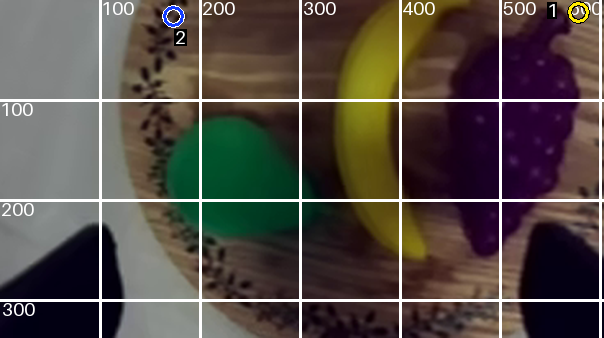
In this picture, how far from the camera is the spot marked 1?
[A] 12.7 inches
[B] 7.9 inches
A
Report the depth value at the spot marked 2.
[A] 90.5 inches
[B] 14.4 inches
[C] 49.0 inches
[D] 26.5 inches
B
